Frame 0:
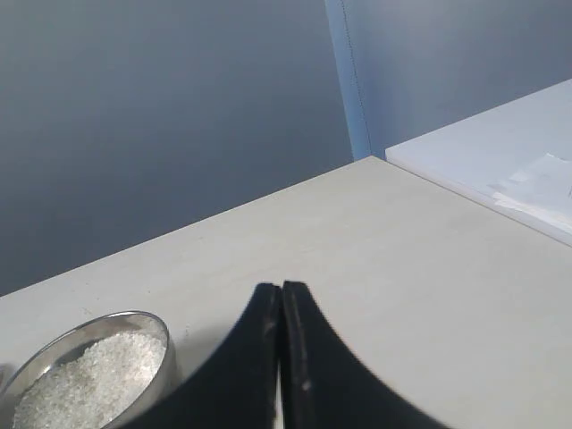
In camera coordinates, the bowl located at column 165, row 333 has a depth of 35.5 cm.
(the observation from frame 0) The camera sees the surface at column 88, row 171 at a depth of 87.1 cm.
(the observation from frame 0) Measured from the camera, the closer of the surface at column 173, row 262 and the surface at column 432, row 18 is the surface at column 173, row 262.
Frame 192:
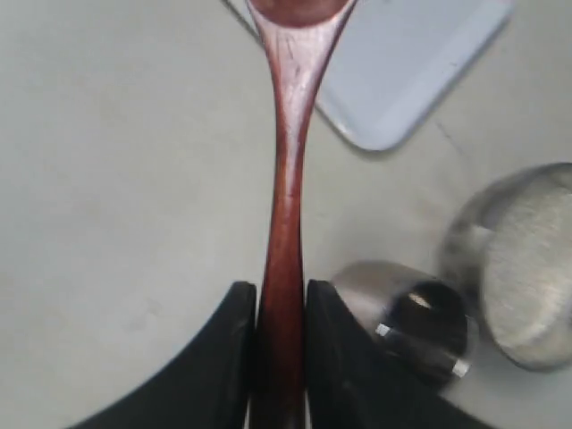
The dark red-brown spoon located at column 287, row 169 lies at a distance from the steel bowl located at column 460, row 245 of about 22.5 cm.
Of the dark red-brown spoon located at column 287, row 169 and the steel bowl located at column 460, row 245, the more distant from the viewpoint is the steel bowl.
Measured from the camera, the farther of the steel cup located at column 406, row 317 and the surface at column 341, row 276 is the surface at column 341, row 276.
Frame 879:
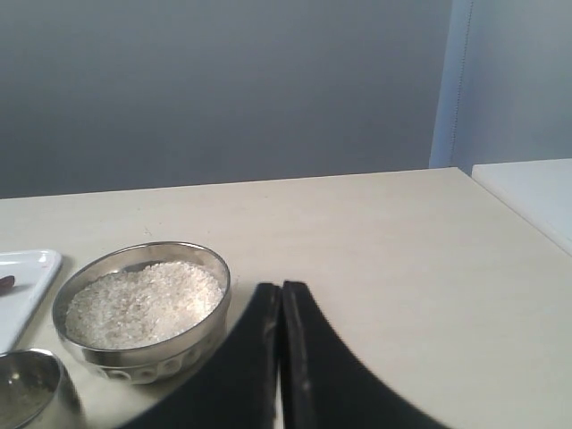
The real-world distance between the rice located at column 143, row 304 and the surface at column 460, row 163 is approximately 83.4 cm.
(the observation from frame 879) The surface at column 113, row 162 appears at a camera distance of 92.8 cm.
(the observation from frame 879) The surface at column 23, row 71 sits 82.1 cm from the camera.
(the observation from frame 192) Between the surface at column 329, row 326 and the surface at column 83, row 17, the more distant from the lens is the surface at column 83, row 17.
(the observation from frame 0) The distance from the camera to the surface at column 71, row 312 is 54.5 cm.
